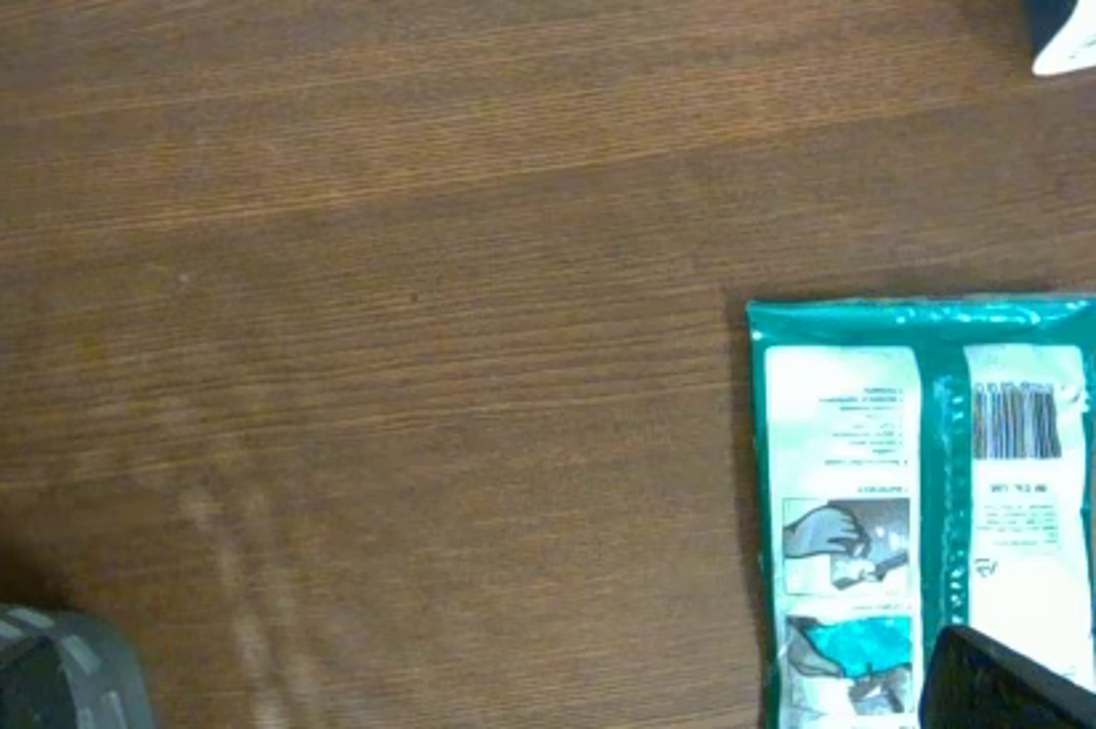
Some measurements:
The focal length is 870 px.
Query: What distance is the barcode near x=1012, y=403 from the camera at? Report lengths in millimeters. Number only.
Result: 347
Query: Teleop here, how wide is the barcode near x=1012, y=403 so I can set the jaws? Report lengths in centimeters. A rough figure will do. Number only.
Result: 3
